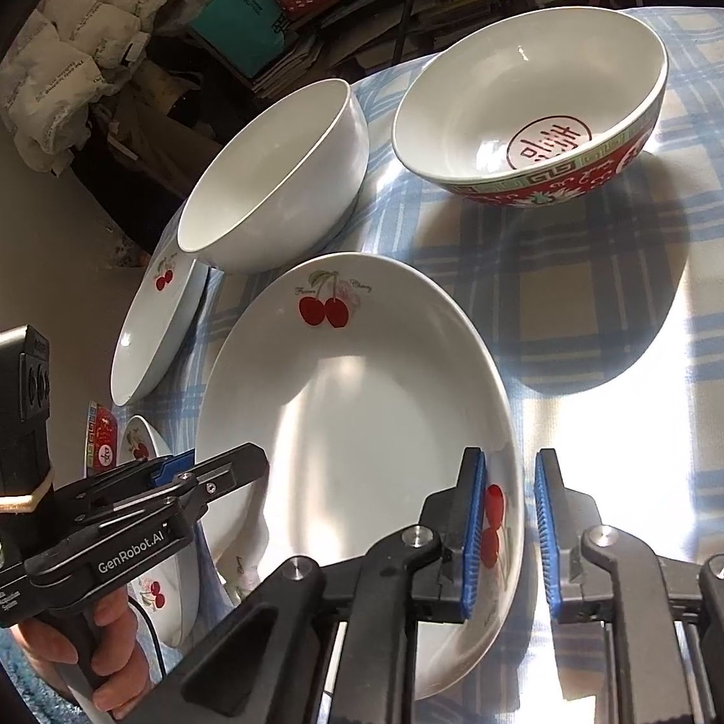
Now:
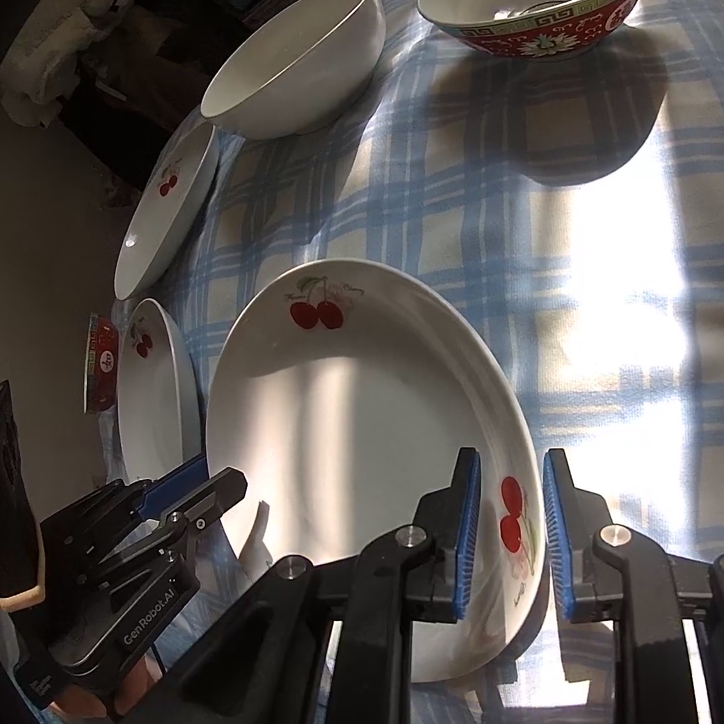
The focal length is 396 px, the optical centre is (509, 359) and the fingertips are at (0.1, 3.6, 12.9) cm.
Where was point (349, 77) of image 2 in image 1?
[327, 210]
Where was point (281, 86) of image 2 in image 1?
[253, 224]
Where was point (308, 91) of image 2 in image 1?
[282, 229]
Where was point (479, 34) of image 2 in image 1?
[461, 191]
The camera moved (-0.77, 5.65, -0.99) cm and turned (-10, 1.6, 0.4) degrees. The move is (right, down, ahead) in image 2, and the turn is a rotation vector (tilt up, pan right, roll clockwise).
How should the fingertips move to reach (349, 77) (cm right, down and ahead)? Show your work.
Match in image 1: (327, 210)
Lens distortion: too large to triangulate
Depth ≈ 16.9 cm
Right of the camera ≈ -9.1 cm
Down from the camera ≈ -16.1 cm
From the fingertips = (right, down, depth) − fingertips = (-9.1, -16.1, 16.9) − (0.1, 3.6, 12.9) = (-9.2, -19.7, 4.0) cm
If I closed now, would that point be between the fingertips? no
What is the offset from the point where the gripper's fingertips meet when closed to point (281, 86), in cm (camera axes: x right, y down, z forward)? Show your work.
Match in image 1: (253, 224)
Lens distortion: too large to triangulate
Depth ≈ 14.2 cm
Right of the camera ≈ -11.8 cm
Down from the camera ≈ -14.1 cm
From the fingertips = (right, down, depth) − fingertips = (-11.8, -14.1, 14.2) − (0.1, 3.6, 12.9) = (-11.9, -17.7, 1.3) cm
If I closed now, would that point be between the fingertips? no
